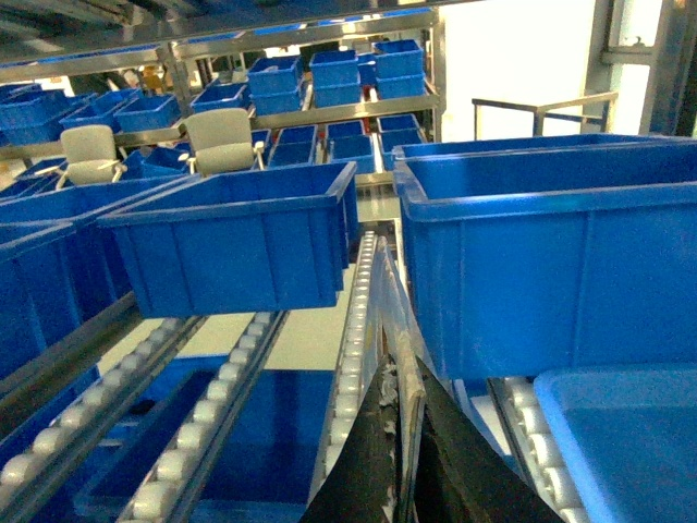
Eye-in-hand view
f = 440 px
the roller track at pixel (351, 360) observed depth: 51.8 cm
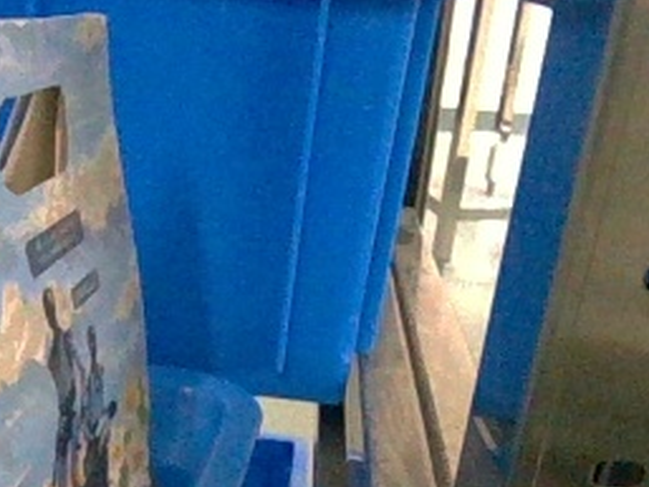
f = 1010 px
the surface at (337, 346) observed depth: 39.1 cm
